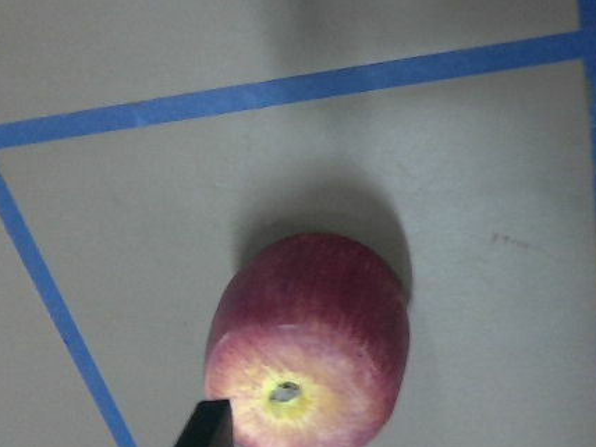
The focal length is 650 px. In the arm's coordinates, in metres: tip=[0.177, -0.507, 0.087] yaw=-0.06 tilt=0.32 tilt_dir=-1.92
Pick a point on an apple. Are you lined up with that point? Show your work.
Apple: pixel (309, 351)
Spot straight below the gripper: (431, 228)
Gap right in the image ≈ -0.037 m
Gap up in the image ≈ -0.016 m
Image right, in the arm's axes = (cos(yaw), sin(yaw)) = (cos(-0.06), sin(-0.06)) = (0.998, -0.060)
Image up, in the arm's axes = (-sin(yaw), cos(yaw)) = (0.060, 0.998)
Move = gap right × image right + gap up × image up = -0.037 × (0.998, -0.060) + (-0.016) × (0.060, 0.998) = (-0.038, -0.014) m
New position = tip + move = (0.177, -0.507) + (-0.038, -0.014) = (0.139, -0.521) m
Length of the move = √((-0.038)² + (-0.014)²) = 0.040 m
Lined up (within 0.02 m)? 0.040 ≥ 0.02, so no
